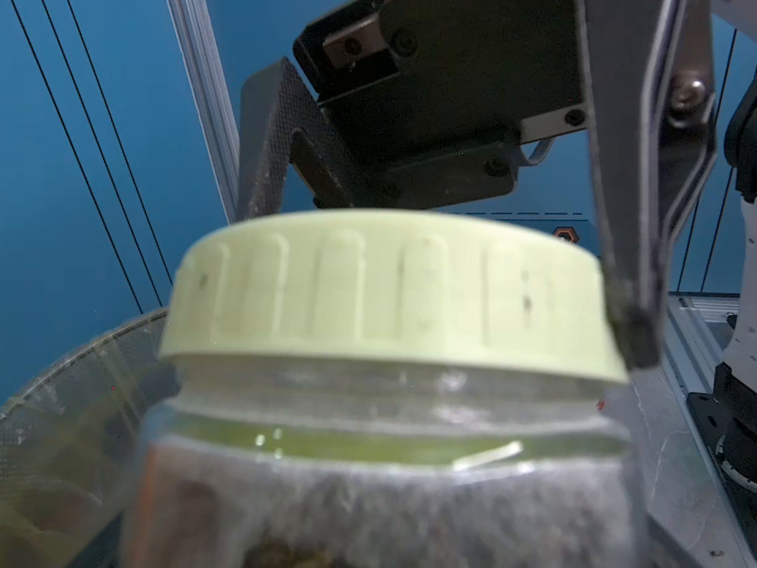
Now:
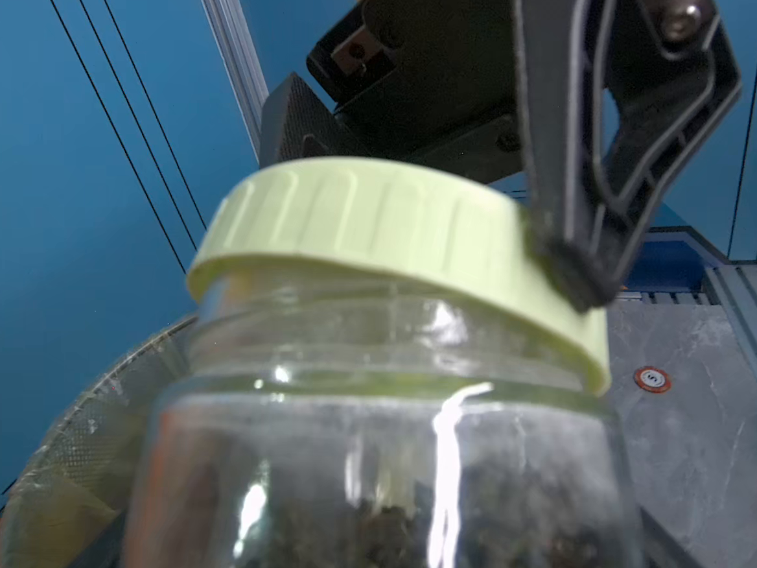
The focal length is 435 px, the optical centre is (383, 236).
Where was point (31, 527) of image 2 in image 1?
out of view
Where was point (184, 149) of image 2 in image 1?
[134, 142]
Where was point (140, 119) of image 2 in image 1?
[88, 106]
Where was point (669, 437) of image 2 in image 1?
hidden
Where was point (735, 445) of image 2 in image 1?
[659, 461]
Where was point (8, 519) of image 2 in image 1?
out of view
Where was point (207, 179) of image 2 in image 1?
[157, 176]
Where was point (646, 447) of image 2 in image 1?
hidden
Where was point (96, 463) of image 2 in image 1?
[22, 478]
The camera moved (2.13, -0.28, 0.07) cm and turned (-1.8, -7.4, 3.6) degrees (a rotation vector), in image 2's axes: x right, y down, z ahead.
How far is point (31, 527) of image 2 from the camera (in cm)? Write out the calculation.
Match in image 1: out of view, so can't triangulate
Estimated depth ≈ 26.4 cm
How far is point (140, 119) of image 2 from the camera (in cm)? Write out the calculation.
Match in image 1: (88, 106)
Lens distortion: small, but non-square pixels can throw off triangulation
Estimated depth ≈ 60.4 cm
